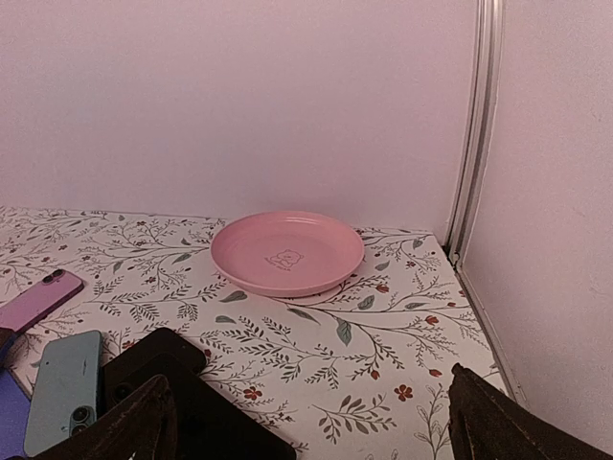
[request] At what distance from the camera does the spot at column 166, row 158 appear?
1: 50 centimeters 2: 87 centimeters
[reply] 1
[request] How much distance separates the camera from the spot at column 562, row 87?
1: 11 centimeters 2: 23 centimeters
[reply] 2
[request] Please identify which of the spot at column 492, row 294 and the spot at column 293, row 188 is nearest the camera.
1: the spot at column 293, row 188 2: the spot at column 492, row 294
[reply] 2
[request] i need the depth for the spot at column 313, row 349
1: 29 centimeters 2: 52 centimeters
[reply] 1
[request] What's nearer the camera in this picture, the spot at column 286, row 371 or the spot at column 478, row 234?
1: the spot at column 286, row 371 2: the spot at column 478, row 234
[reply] 1
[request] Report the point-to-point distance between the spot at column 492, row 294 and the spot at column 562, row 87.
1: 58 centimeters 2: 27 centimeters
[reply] 2
